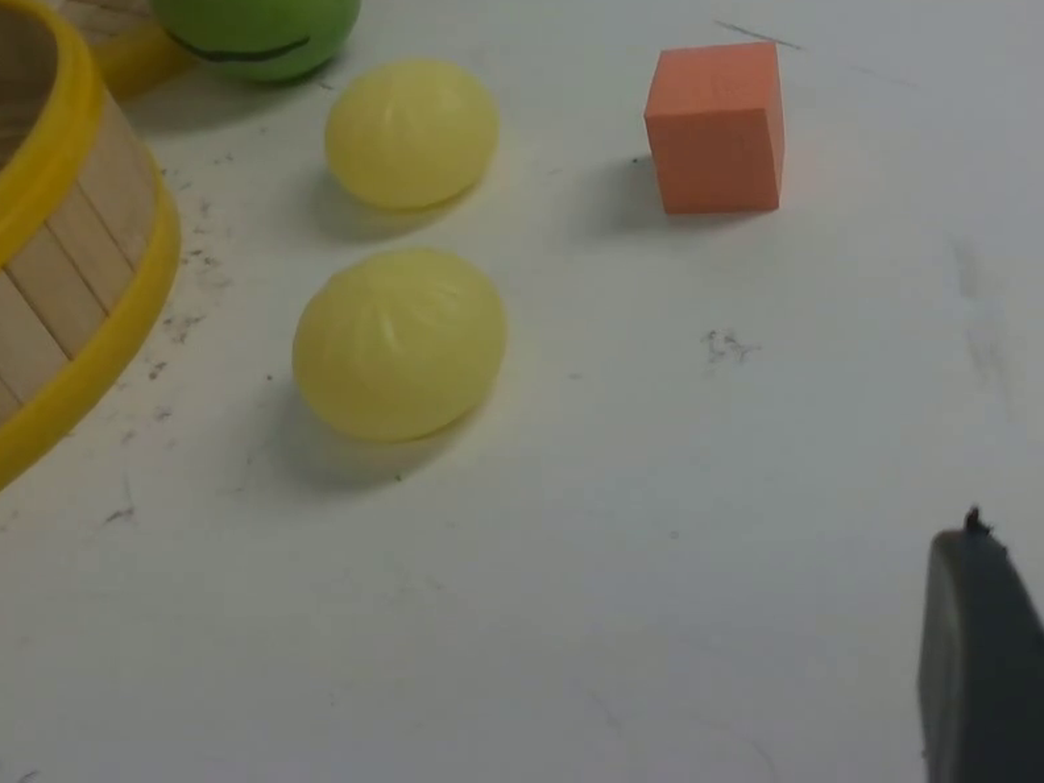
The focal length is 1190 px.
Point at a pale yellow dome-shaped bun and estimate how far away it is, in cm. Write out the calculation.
Location: (402, 319)
Endpoints: (302, 393), (498, 296)
Size in the image = √((498 - 302)² + (393 - 296)²) = 219 px
Real size ≈ 5.4 cm
Depth = focal length × real size / size in the image = 1190 × 5.4 / 219 = 29.3 cm
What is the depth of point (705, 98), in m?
0.333
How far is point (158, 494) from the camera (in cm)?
31.1
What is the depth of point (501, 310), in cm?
31.1
